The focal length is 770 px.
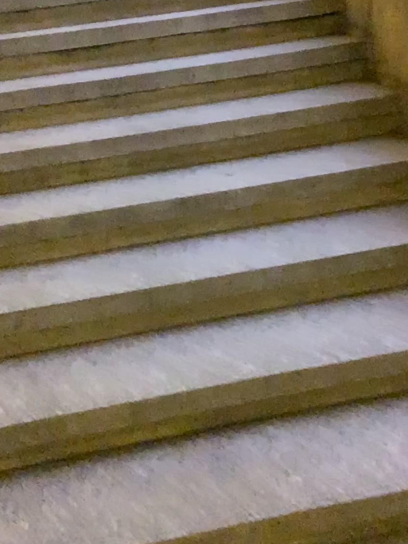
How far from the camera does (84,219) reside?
241 cm

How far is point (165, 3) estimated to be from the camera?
131 inches

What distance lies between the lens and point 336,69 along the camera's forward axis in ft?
9.84

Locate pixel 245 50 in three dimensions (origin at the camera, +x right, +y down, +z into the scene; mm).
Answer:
(169, -897, 3113)

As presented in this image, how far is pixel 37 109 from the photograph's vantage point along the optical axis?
9.50ft

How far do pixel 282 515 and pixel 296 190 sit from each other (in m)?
1.12

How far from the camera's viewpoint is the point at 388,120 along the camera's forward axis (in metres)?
2.70

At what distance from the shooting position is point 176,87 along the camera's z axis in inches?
118

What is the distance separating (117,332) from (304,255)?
1.89ft

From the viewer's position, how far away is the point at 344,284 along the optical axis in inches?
88.9

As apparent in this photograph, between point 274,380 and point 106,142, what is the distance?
116 cm

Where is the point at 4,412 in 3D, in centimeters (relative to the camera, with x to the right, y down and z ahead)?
(-49, 34, 191)

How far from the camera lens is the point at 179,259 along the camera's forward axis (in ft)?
7.56

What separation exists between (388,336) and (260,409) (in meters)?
0.39

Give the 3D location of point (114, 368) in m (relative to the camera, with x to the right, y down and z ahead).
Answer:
(-0.24, 0.25, 2.04)

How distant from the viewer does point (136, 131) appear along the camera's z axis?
2714 mm
